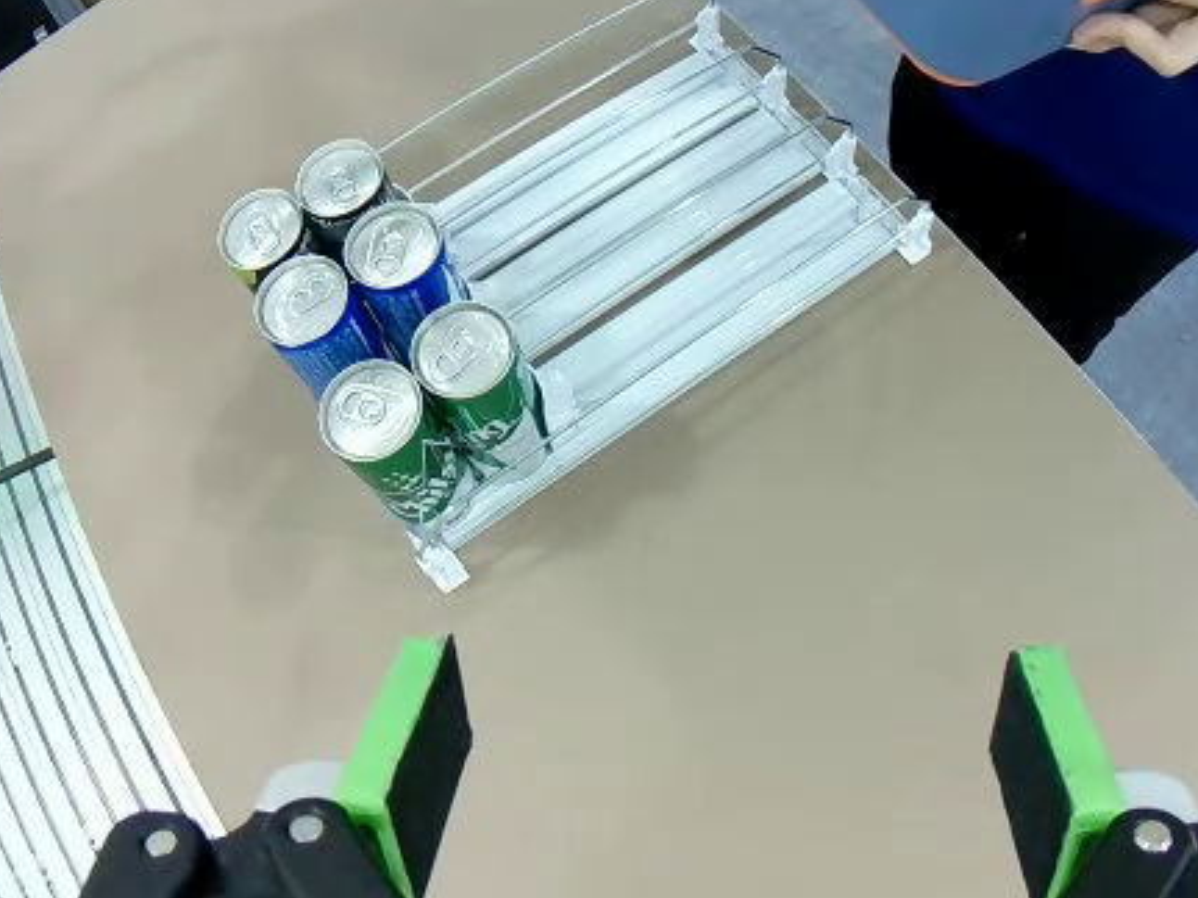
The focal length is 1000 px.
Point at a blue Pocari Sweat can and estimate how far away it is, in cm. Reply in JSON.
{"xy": [396, 254], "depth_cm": 48.8}
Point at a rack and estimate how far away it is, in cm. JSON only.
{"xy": [643, 196], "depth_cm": 66.1}
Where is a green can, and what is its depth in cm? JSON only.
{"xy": [376, 421], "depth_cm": 45.2}
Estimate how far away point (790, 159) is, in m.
0.67
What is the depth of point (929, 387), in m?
0.61
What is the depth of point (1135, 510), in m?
0.58
